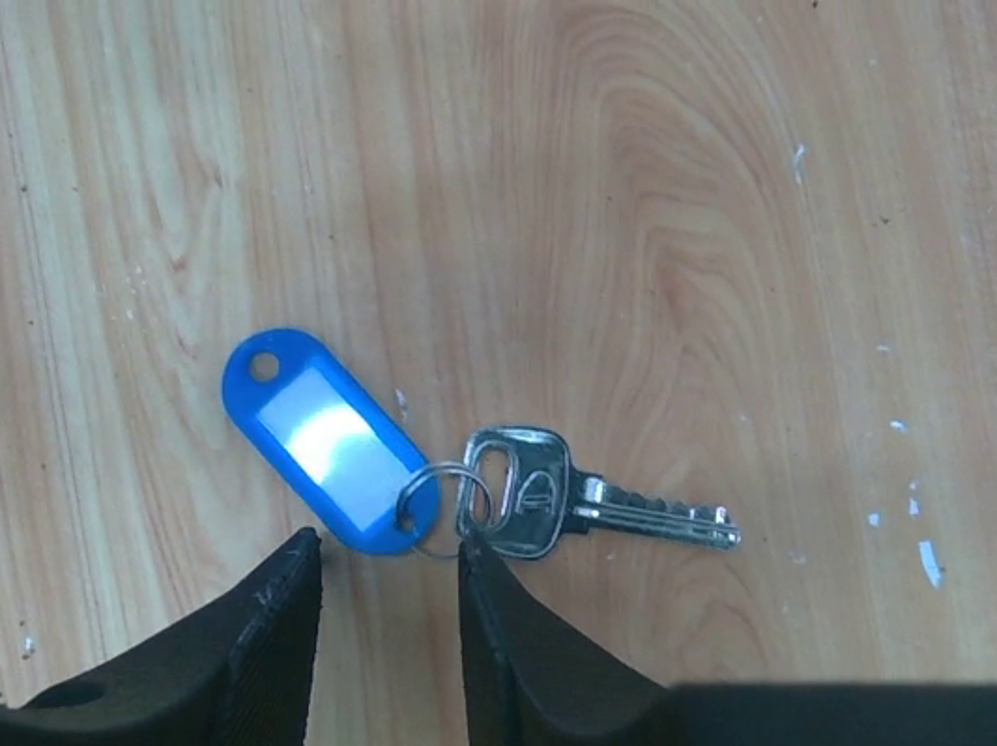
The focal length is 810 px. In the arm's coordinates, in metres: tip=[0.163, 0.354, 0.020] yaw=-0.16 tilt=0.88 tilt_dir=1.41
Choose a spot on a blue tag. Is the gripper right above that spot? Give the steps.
Blue tag: pixel (318, 429)
Where the gripper would land: (387, 549)
Gap right in the image ≈ -0.013 m
Gap up in the image ≈ 0.022 m
Image right, in the arm's axes = (cos(yaw), sin(yaw)) = (cos(-0.16), sin(-0.16)) = (0.987, -0.159)
Image up, in the arm's axes = (-sin(yaw), cos(yaw)) = (0.159, 0.987)
Move = gap right × image right + gap up × image up = -0.013 × (0.987, -0.159) + 0.022 × (0.159, 0.987) = (-0.009, 0.024) m
Target = tip + move = (0.163, 0.354) + (-0.009, 0.024) = (0.154, 0.378) m
Length of the move = √((-0.009)² + 0.024²) = 0.026 m
Lined up (within 0.02 m)? 0.026 ≥ 0.02, so no
